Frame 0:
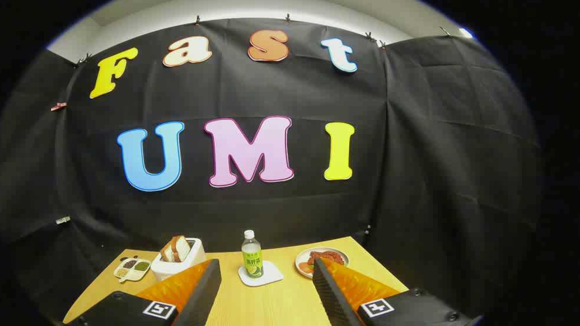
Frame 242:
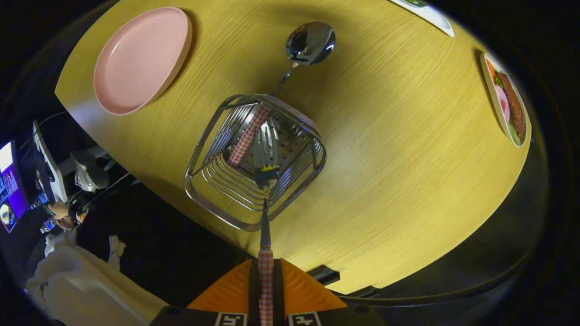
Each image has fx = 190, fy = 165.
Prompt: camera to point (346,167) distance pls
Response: From the look of it, point (346,167) is 0.219 m from the camera.

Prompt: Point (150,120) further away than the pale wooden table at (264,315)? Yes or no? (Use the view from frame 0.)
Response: yes

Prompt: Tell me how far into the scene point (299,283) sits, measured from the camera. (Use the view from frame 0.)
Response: Point (299,283) sits 0.505 m from the camera.

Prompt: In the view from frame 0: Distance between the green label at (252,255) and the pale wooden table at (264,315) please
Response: The 3D distance between the green label at (252,255) and the pale wooden table at (264,315) comes to 0.219 m.

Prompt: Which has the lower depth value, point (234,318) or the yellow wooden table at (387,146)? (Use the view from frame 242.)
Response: Of point (234,318) and the yellow wooden table at (387,146), the shallower in depth is point (234,318).

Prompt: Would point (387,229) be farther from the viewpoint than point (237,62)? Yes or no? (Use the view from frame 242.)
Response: yes

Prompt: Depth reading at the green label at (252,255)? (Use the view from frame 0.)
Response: The camera is separated from the green label at (252,255) by 0.509 m.

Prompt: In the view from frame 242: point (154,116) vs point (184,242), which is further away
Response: Comparing point (154,116) with point (184,242), the object at greater depth is point (184,242).

